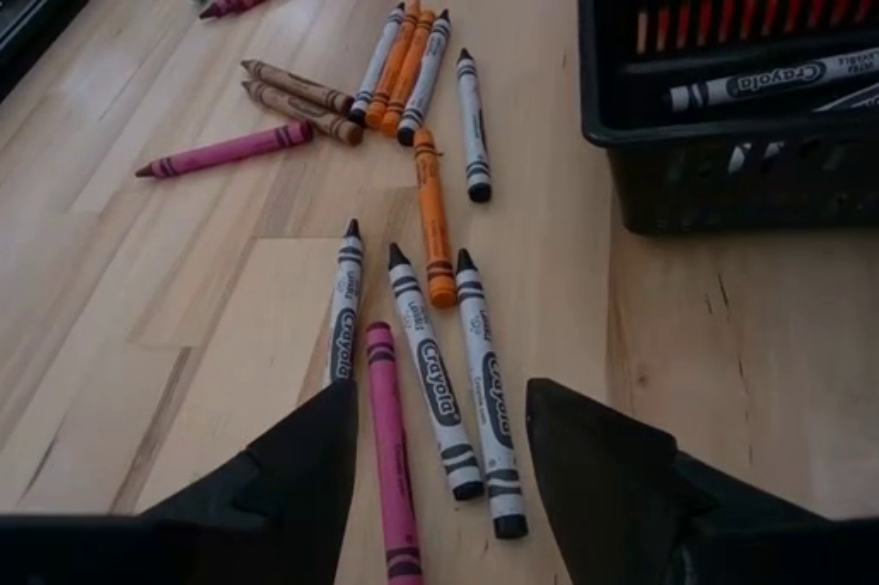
If the camera rolled a half turn around its lens axis, which side of the image would the black basket at (854, 169) be on, left or right? -> left
To reach the orange crayon at (434, 215) starting at the pink crayon at (289, 135), which would be the wrong way to move in the image, right or left? -> left
Which half of the frame is the better place to drop a tool that must not touch the part of the black basket at (854, 169), left or right? -> left
When the pink crayon at (289, 135) and the orange crayon at (434, 215) are slid together sideways, which edge of the pink crayon at (289, 135) makes contact, right or left? -> right
